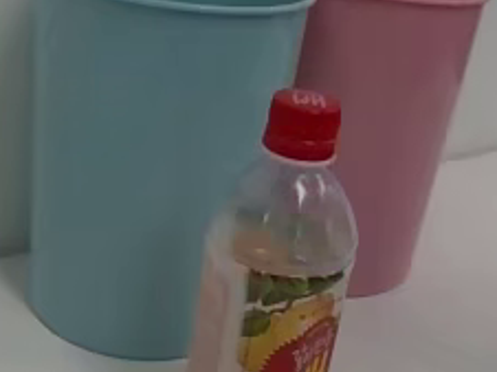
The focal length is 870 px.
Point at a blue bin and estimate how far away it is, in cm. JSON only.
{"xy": [157, 146], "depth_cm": 46.6}
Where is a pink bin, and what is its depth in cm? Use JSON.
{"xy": [390, 111], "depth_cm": 56.7}
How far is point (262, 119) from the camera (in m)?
0.485
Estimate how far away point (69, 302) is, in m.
0.525
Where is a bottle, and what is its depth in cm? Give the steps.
Location: (267, 322)
Opposite edges: (199, 291), (338, 323)
Apparent size = sqrt((338 - 199)^2 + (323 - 291)^2) = 143 px
Actual size ≈ 6.6 cm
Distance from the camera = focal length * actual size / apparent size = 870 * 6.6 / 143 = 40.2 cm
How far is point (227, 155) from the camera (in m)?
0.479
